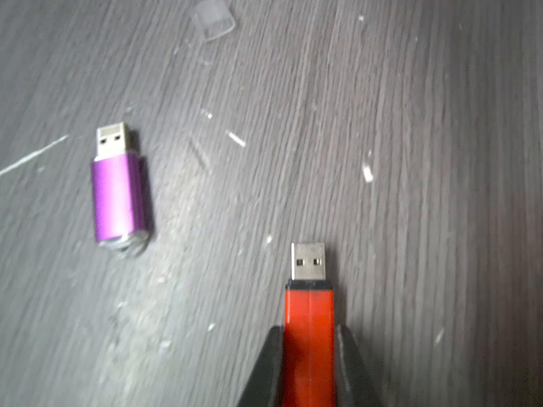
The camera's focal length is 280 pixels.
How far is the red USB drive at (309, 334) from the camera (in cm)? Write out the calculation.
Physical size ≈ 1.6 cm
Edges: (284, 334), (333, 334)
Apparent size = 333 - 284 = 49 px
Distance from the camera = focal length * physical size / apparent size = 280 * 1.6 / 49 = 9.1 cm
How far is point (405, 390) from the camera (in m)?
0.096
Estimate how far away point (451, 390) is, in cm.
9.5
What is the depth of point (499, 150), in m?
0.116
